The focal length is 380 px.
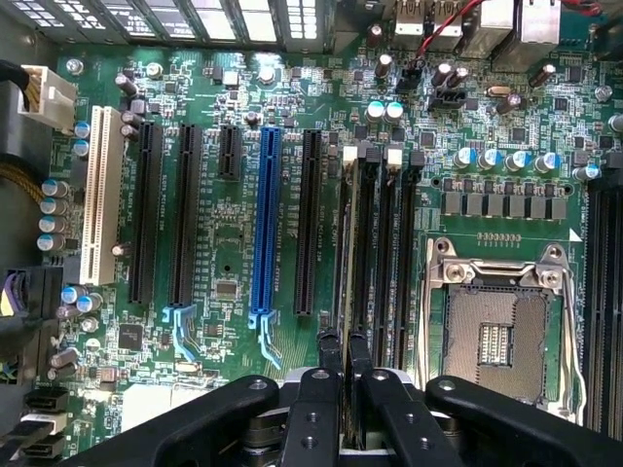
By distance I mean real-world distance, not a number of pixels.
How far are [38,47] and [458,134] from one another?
8.55 inches

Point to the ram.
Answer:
[349,251]

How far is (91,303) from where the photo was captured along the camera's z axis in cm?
18.7

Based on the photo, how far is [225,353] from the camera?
19.3 centimetres

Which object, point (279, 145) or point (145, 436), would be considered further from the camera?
point (279, 145)

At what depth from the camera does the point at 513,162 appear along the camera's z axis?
0.19 metres

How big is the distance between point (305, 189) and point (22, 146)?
0.464 feet

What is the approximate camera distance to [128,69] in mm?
197

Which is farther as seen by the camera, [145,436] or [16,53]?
[16,53]

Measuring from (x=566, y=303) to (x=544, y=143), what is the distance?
0.08 m

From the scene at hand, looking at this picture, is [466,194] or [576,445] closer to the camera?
[576,445]

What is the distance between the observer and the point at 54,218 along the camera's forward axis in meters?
0.19

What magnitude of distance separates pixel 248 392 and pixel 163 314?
113 millimetres

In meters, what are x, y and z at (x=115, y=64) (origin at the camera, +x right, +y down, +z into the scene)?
(-0.102, -0.090, 0.197)

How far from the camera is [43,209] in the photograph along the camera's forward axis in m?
0.19

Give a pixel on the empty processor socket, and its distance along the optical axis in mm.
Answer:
[495,335], 188 mm

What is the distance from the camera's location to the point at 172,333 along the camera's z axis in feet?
0.58

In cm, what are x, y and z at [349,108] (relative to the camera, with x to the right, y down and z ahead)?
(2.0, -6.6, 19.5)

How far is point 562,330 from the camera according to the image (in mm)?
189
